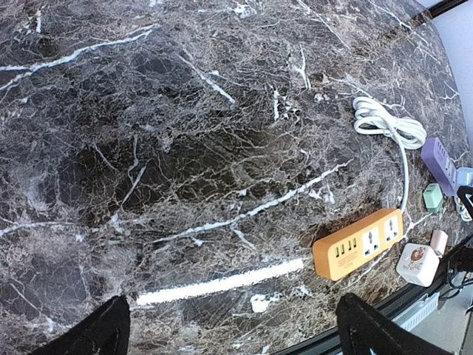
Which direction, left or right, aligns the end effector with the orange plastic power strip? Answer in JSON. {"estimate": "right"}
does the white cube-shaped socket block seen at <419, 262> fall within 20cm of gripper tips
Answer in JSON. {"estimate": false}
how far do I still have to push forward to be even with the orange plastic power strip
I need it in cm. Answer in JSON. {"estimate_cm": 15.7}
